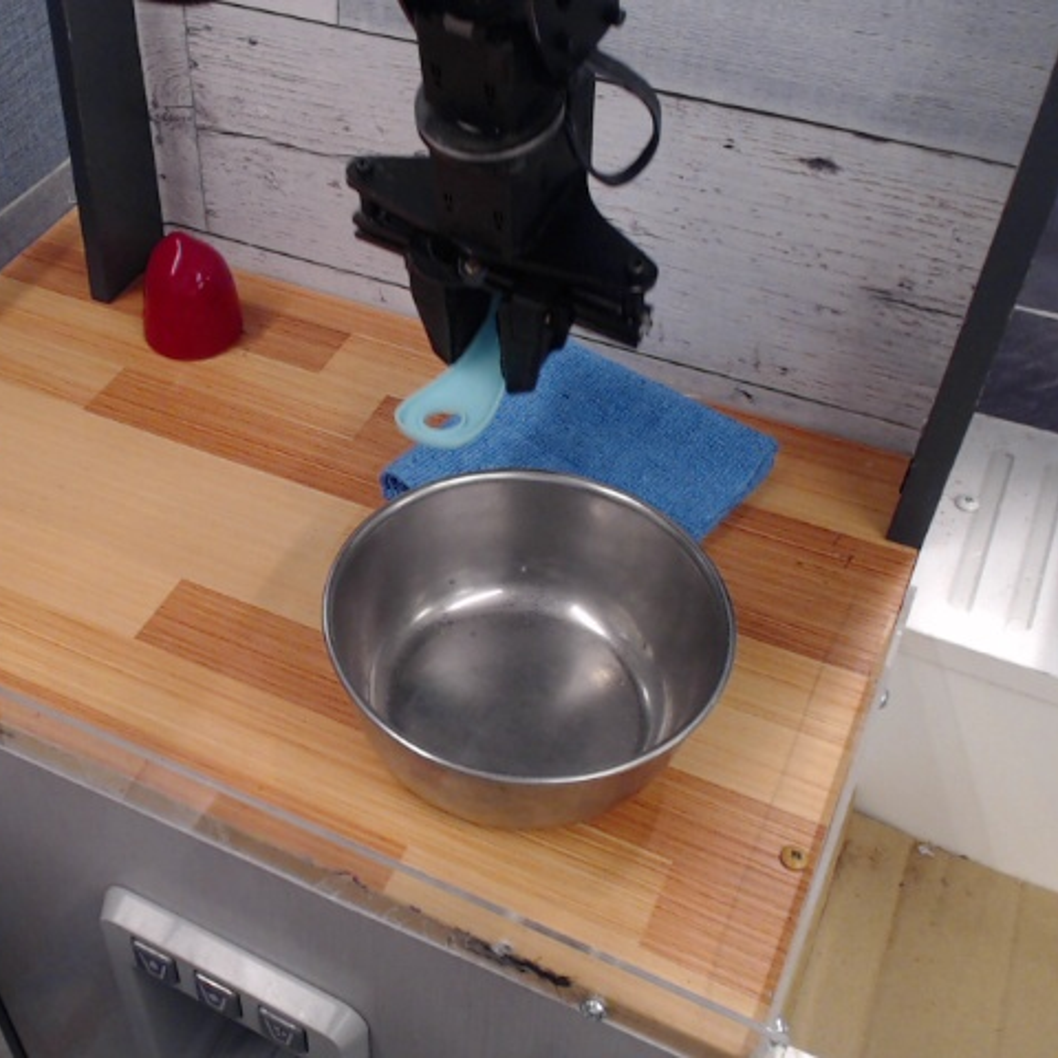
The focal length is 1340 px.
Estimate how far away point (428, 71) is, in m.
0.349
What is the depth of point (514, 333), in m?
0.415
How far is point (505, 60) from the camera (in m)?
0.330
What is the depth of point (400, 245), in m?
0.431
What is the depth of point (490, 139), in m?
0.353
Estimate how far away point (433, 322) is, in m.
0.438
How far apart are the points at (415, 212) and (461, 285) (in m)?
0.041
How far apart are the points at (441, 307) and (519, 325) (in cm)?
3.0
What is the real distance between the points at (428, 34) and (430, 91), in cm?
1.9
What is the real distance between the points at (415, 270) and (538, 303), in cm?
4.3
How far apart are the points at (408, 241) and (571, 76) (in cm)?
8.6
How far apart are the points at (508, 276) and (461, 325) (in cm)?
4.1
